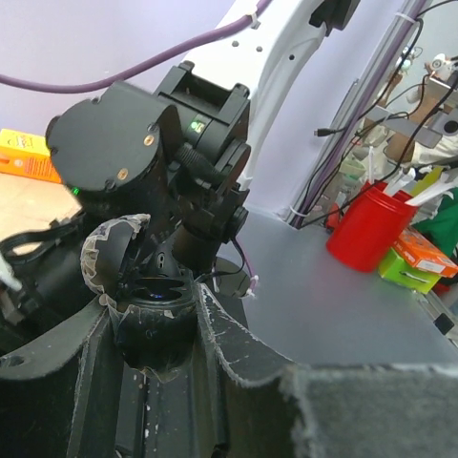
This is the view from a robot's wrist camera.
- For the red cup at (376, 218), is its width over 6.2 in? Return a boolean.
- False
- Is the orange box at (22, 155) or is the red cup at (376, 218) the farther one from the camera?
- The red cup
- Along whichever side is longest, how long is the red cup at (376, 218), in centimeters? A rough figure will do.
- 15 cm
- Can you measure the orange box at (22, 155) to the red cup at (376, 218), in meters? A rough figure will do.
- 0.62 m
